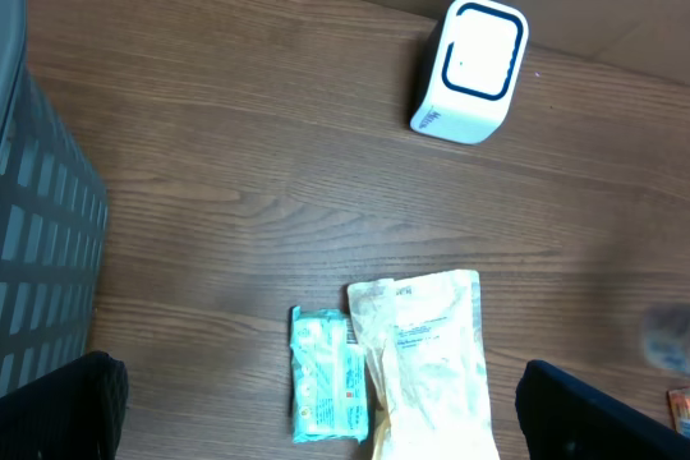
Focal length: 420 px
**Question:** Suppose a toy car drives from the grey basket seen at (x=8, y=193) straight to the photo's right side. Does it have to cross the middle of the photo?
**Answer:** yes

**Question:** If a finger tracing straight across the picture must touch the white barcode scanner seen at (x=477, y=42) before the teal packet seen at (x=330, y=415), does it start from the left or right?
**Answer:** right

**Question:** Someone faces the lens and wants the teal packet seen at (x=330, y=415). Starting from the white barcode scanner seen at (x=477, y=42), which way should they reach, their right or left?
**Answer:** right

